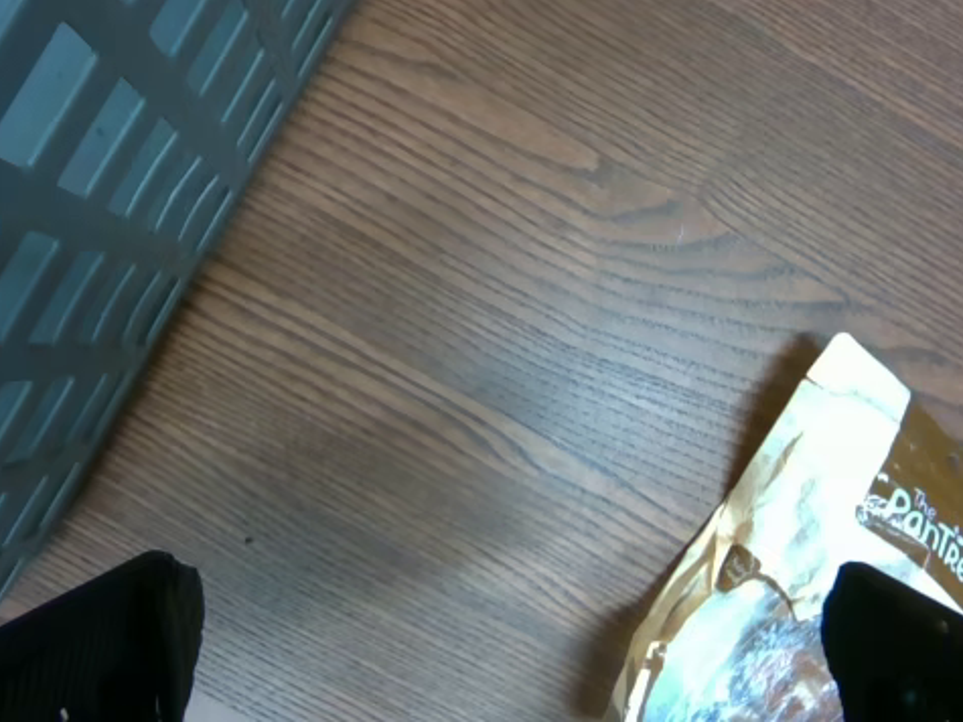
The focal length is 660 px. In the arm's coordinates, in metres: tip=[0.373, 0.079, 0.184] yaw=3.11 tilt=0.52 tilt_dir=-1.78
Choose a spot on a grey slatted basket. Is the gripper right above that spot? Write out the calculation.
Grey slatted basket: at (96, 205)
Where the gripper would land: (459, 459)
Offset right in the picture ≈ -0.094 m
Offset up in the picture ≈ 0.073 m
Picture right, in the arm's axes = (cos(yaw), sin(yaw)) = (cos(3.11), sin(3.11)) = (-1.000, 0.032)
Picture up, in the arm's axes = (-sin(yaw), cos(yaw)) = (-0.032, -1.000)
Move = offset right × picture right + offset up × picture up = -0.094 × (-1.000, 0.032) + 0.073 × (-0.032, -1.000) = (0.092, -0.076) m
Target = tip + move = (0.373, 0.079) + (0.092, -0.076) = (0.465, 0.003) m
Distance to move = √(0.092² + (-0.076)²) = 0.119 m
Lined up (within 0.02 m)? 0.119 ≥ 0.02, so no
